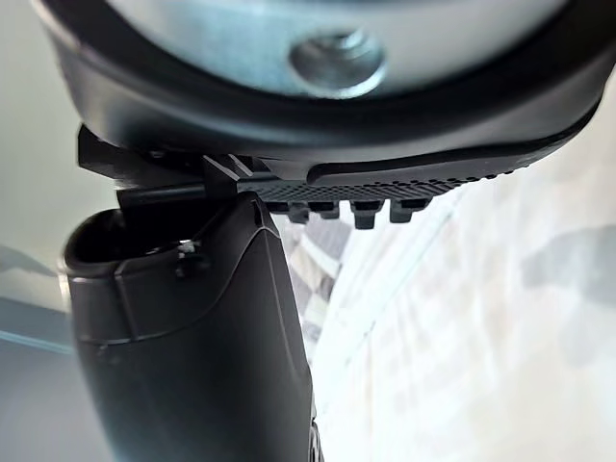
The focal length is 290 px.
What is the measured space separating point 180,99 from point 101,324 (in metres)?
0.043

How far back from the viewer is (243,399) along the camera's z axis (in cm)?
6.3

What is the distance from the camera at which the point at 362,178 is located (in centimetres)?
7.6

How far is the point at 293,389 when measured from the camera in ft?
0.259

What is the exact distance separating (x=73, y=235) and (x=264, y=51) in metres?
0.052

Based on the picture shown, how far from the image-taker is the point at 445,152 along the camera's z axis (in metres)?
0.066

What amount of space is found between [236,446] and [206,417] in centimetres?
1.1

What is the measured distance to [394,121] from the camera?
0.055 meters

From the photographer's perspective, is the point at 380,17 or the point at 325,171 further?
the point at 325,171

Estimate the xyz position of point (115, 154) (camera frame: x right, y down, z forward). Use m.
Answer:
(-0.045, -0.018, 0.066)

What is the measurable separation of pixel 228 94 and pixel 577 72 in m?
0.061

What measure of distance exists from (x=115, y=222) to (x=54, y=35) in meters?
0.035

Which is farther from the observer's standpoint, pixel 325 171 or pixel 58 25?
pixel 325 171

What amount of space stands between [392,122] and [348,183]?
0.085 feet

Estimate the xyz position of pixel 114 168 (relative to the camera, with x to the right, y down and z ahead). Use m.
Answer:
(-0.046, -0.015, 0.066)

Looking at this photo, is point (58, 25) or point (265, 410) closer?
point (58, 25)

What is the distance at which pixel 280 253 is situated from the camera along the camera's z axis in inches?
3.23

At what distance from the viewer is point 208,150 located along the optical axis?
0.208ft

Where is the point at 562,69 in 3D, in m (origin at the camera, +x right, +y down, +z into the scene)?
(0.043, -0.029, 0.049)

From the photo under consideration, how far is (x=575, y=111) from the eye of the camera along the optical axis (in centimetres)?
5.6

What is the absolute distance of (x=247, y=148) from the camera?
0.203 feet
